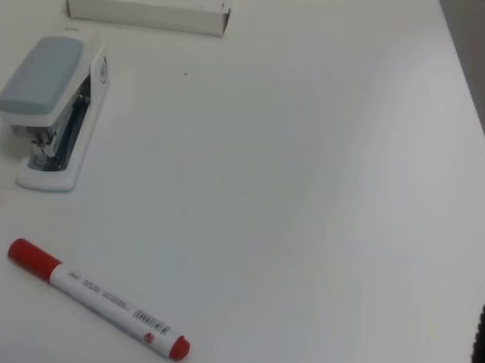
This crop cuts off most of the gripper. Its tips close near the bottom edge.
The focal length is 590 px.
Should the TCP slide left or right to align with the grey stapler at (50, 101)?
Left
How far forward until the jaws are level with the grey stapler at (50, 101) (metres)?
0.300 metres
